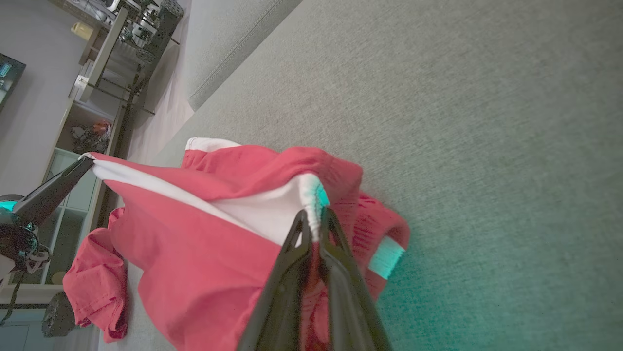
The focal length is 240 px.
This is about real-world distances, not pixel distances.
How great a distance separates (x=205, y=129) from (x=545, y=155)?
34.0 centimetres

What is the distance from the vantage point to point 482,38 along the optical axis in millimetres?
136

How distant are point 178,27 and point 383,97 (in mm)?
2673

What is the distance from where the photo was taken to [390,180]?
0.481ft

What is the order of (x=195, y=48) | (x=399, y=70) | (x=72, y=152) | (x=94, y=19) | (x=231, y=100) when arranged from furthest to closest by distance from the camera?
(x=94, y=19) > (x=72, y=152) > (x=195, y=48) > (x=231, y=100) > (x=399, y=70)

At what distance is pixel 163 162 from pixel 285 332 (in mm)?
425

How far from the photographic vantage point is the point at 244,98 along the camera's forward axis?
284 mm

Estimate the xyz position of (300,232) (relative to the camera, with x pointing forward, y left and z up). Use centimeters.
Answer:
(8.7, 0.4, -2.1)

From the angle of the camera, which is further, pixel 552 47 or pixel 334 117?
pixel 334 117

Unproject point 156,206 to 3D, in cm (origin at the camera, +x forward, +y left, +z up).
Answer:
(16.6, 10.7, -2.3)

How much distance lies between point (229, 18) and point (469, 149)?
52.0cm

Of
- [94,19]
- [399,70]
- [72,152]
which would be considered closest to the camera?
[399,70]

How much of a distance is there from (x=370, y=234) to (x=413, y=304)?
48 millimetres

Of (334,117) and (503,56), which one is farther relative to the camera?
(334,117)

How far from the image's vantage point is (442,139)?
13.5cm

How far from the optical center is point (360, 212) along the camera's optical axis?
0.119m

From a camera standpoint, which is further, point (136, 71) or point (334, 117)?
point (136, 71)

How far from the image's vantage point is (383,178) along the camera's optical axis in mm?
150

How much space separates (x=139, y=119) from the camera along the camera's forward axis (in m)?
2.076

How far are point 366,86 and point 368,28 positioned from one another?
2.16 inches

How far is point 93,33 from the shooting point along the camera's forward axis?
2.034 metres

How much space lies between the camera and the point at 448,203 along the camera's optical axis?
12.6 cm

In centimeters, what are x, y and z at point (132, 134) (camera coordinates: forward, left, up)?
(208.4, 157.4, 34.4)
